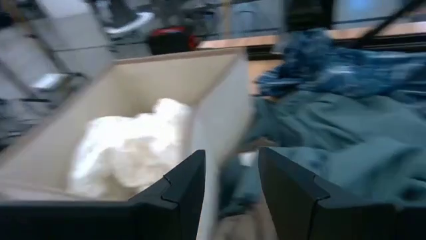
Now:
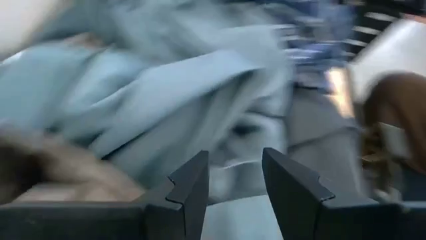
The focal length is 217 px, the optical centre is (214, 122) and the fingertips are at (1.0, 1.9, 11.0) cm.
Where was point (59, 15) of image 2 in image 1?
[251, 127]
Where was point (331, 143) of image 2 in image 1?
out of view
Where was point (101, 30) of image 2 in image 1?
[272, 134]
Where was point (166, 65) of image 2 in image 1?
[339, 150]
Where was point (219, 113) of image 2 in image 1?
[388, 181]
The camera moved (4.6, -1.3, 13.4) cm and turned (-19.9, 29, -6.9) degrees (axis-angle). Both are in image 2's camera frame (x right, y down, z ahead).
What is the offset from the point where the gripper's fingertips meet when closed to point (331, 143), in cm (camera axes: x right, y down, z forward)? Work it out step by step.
Match in image 1: out of view, so can't triangulate
Estimated depth ≈ 23.4 cm
Right of the camera ≈ 12.8 cm
Down from the camera ≈ 2.3 cm
From the fingertips = (right, down, depth) − fingertips = (12.8, 2.3, 23.4) − (1.0, 1.9, 11.0) = (11.8, 0.4, 12.4) cm
Between the fingers? no
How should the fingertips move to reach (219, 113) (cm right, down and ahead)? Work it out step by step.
Match in image 1: (388, 181)
Lens distortion: small, but the parallax is too slight for a reliable depth
Estimated depth ≈ 18.2 cm
Right of the camera = (x − centre x) × depth ÷ focal length = (219 − 214) × 18.2 ÷ 217 = 0.4 cm
Down from the camera = (y − centre y) × depth ÷ focal length = (113 − 122) × 18.2 ÷ 217 = -0.8 cm
From the fingertips = (right, down, depth) − fingertips = (0.4, -0.8, 18.2) − (1.0, 1.9, 11.0) = (-0.6, -2.7, 7.2) cm
Between the fingers? no
